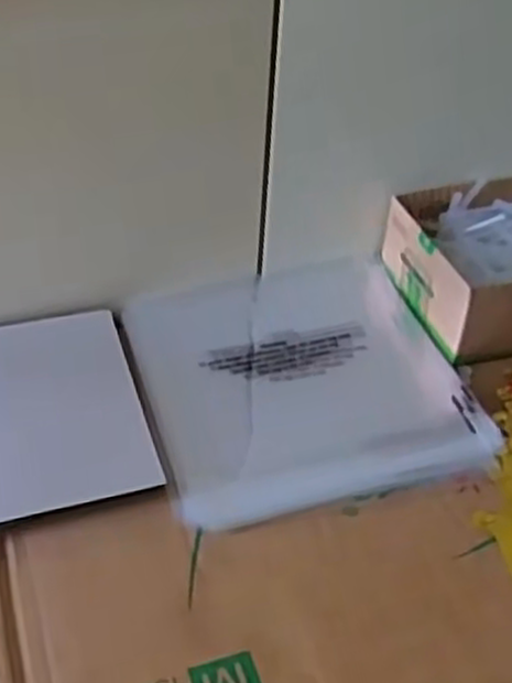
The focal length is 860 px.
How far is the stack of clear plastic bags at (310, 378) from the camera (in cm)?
60.4
